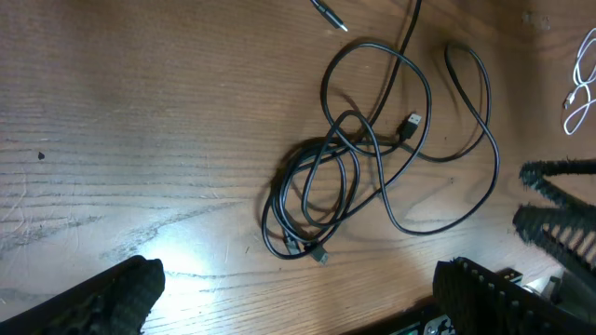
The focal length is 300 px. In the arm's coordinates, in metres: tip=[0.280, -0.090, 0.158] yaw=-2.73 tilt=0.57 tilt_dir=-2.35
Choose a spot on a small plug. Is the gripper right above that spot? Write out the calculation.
Small plug: pixel (406, 129)
Spot straight below the gripper: (188, 162)
Error right in the picture ~ 0.230 m
Error up in the picture ~ 0.014 m
Picture right, in the arm's axes = (cos(yaw), sin(yaw)) = (cos(-2.73), sin(-2.73)) = (-0.916, -0.400)
Picture up, in the arm's axes = (-sin(yaw), cos(yaw)) = (0.400, -0.916)
Move = error right * picture right + error up * picture up = 0.230 * (-0.916, -0.400) + 0.014 * (0.400, -0.916) = (-0.205, -0.105) m
Target = tip + move = (0.280, -0.090) + (-0.205, -0.105) = (0.075, -0.195) m
Distance to move = sqrt((-0.205)**2 + (-0.105)**2) = 0.230 m
Lined up (within 0.02 m)? 0.230 >= 0.02, so no
